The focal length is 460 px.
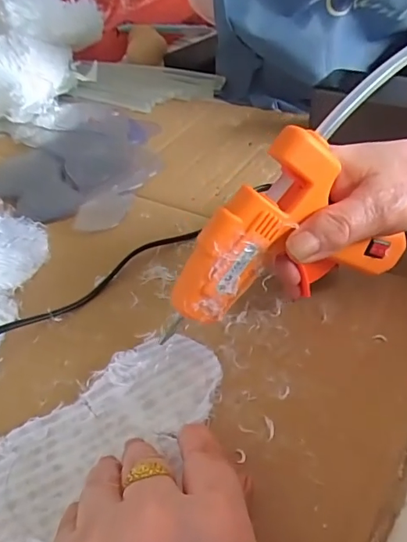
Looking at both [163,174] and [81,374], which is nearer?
[81,374]

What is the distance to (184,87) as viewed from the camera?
0.563 metres

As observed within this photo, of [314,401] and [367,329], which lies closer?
[314,401]

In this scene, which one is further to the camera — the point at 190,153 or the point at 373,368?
the point at 190,153

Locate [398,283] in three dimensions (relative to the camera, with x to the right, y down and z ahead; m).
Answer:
(0.125, 0.009, 0.304)

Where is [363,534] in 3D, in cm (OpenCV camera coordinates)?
(6.9, 11.5, 19.9)

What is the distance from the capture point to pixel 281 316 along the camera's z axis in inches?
11.42

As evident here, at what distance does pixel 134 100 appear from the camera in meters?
0.561

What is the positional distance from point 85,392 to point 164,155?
0.273 m

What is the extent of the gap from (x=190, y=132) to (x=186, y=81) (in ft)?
0.420

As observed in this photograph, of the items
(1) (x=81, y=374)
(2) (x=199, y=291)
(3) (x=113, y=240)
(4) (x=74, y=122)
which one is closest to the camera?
(2) (x=199, y=291)

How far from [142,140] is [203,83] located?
0.144 metres

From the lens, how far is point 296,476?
0.710ft

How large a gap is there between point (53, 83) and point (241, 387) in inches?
18.99

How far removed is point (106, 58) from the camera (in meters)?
0.690

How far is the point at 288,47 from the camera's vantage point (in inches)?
18.47

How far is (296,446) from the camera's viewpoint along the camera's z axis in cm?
22.7

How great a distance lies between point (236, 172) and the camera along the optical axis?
1.377 feet

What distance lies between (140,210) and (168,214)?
0.026 meters

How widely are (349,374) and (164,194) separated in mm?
231

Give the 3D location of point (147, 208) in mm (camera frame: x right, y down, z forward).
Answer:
(-49, -53, 397)

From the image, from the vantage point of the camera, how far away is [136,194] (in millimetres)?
415

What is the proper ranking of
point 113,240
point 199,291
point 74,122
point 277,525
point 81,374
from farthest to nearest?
point 74,122 → point 113,240 → point 81,374 → point 199,291 → point 277,525
